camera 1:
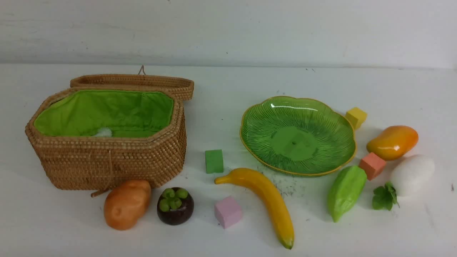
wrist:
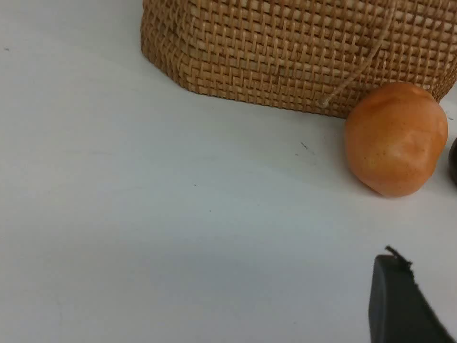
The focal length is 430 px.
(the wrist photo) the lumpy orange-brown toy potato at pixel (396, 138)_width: 6.5 centimeters
